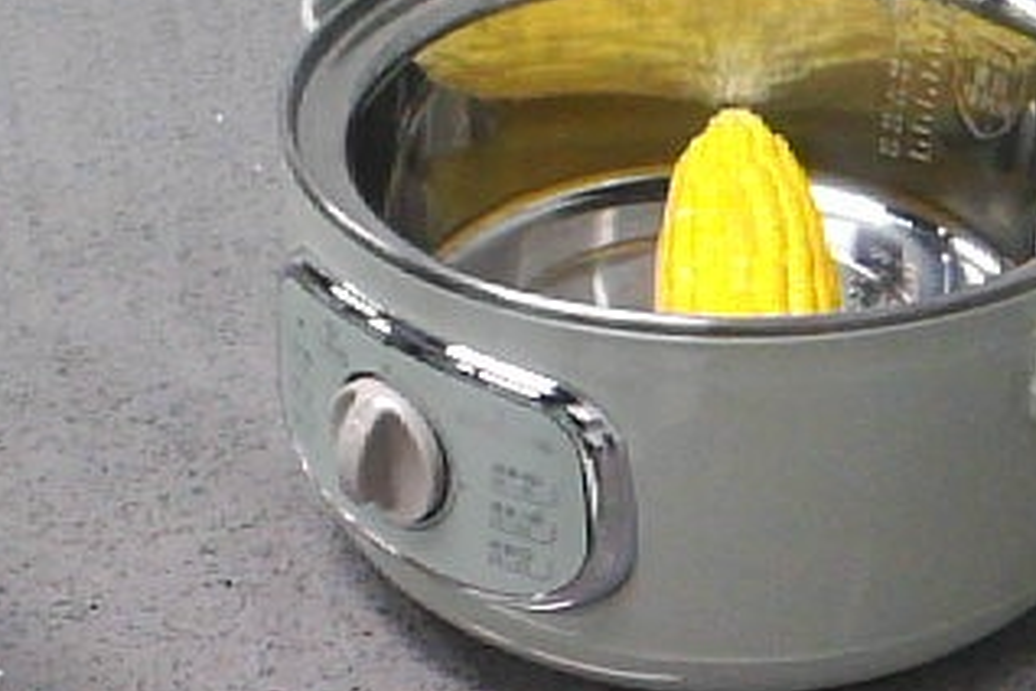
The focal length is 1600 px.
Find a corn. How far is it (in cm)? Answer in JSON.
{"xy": [741, 239], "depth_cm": 44.3}
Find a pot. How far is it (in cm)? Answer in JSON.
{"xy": [669, 500], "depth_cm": 37.1}
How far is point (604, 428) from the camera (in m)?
0.36
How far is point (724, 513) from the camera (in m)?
0.37
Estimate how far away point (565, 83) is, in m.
0.52
